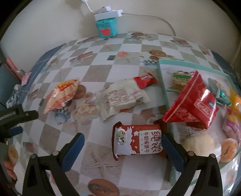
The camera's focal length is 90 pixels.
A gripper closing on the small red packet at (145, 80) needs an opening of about 2.2 centimetres.
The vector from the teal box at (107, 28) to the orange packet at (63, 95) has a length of 32.2 centimetres.
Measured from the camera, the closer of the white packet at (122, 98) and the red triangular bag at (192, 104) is the red triangular bag.
